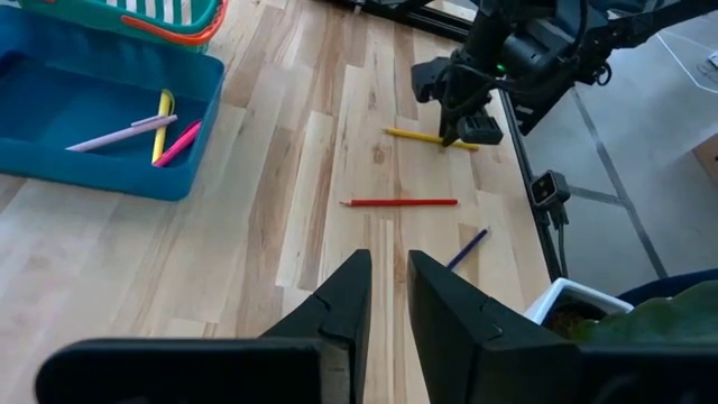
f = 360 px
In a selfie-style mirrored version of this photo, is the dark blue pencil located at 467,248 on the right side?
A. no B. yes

A

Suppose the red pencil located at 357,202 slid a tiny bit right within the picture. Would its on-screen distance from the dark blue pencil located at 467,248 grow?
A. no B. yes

A

